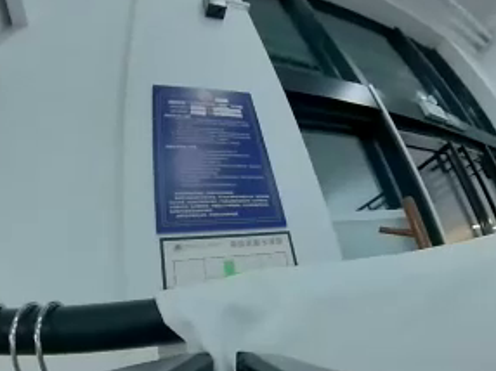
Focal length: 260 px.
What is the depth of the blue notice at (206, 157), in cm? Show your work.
Actual size ≈ 28.2 cm
Edge pixels: (155, 159), (266, 155)
Size in the image = √((266 - 155)² + (159 - 155)²) = 111 px
Depth = focal length × actual size / size in the image = 260 × 28.2 / 111 = 66.1 cm
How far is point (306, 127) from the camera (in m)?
1.405
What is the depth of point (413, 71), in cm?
256.2
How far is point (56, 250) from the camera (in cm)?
46.8
